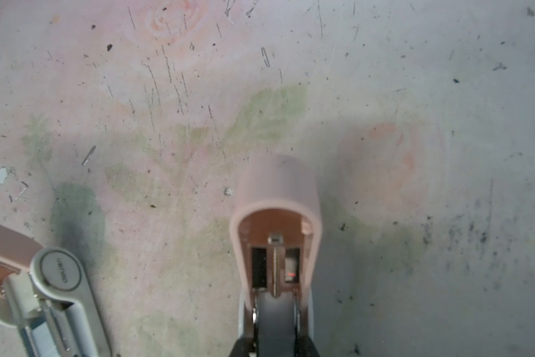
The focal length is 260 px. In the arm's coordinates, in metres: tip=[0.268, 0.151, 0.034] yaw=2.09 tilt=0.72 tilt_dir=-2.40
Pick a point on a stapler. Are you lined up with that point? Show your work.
Stapler: at (36, 299)
Spot straight below the gripper: (266, 352)
Gap right in the picture ≈ -0.110 m
Gap up in the picture ≈ 0.015 m
Picture right, in the arm's axes = (cos(yaw), sin(yaw)) = (cos(2.09), sin(2.09)) = (-0.496, 0.868)
Picture up, in the arm's axes = (-sin(yaw), cos(yaw)) = (-0.868, -0.496)
Move = gap right · picture right + gap up · picture up = -0.110 · (-0.496, 0.868) + 0.015 · (-0.868, -0.496) = (0.042, -0.103) m
Goal = tip + move = (0.268, 0.151) + (0.042, -0.103) = (0.310, 0.048) m
Length of the move = √(0.042² + (-0.103)²) = 0.111 m
Lined up (within 0.02 m)? 0.111 ≥ 0.02, so no
